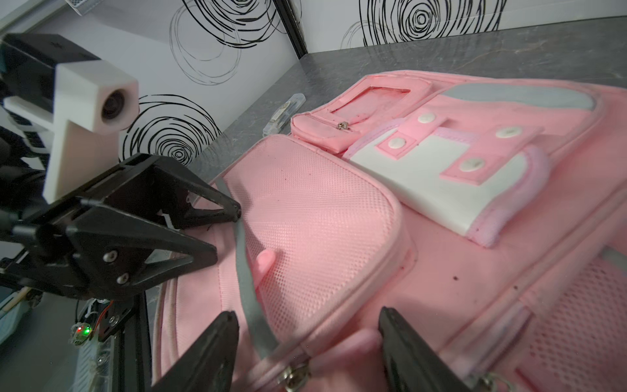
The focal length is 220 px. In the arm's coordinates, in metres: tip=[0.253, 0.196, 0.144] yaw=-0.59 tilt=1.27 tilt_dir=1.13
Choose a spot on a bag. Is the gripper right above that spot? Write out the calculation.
Bag: at (316, 244)
Where the gripper would land: (308, 322)
Offset right in the picture ≈ 0.002 m
Offset up in the picture ≈ 0.044 m
Picture right, in the arm's axes = (cos(yaw), sin(yaw)) = (cos(-0.59), sin(-0.59)) = (0.831, -0.556)
Picture up, in the arm's axes = (-sin(yaw), cos(yaw)) = (0.556, 0.831)
Move = offset right × picture right + offset up × picture up = 0.002 × (0.831, -0.556) + 0.044 × (0.556, 0.831) = (0.026, 0.035) m
Goal = tip + move = (0.253, 0.196) + (0.026, 0.035) = (0.279, 0.231) m
Length of the move = √(0.026² + 0.035²) = 0.044 m
Lined up (within 0.02 m)? 0.044 ≥ 0.02, so no
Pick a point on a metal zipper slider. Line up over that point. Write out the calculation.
Metal zipper slider: at (295, 376)
Where the gripper would land: (308, 322)
Offset right in the picture ≈ -0.008 m
Offset up in the picture ≈ -0.016 m
Picture right, in the arm's axes = (cos(yaw), sin(yaw)) = (cos(-0.59), sin(-0.59)) = (0.831, -0.556)
Picture up, in the arm's axes = (-sin(yaw), cos(yaw)) = (0.556, 0.831)
Move = offset right × picture right + offset up × picture up = -0.008 × (0.831, -0.556) + (-0.016) × (0.556, 0.831) = (-0.016, -0.009) m
Goal = tip + move = (0.253, 0.196) + (-0.016, -0.009) = (0.237, 0.187) m
Length of the move = √((-0.016)² + (-0.009)²) = 0.018 m
Lined up before moving (within 0.02 m)? 0.018 < 0.02, so yes
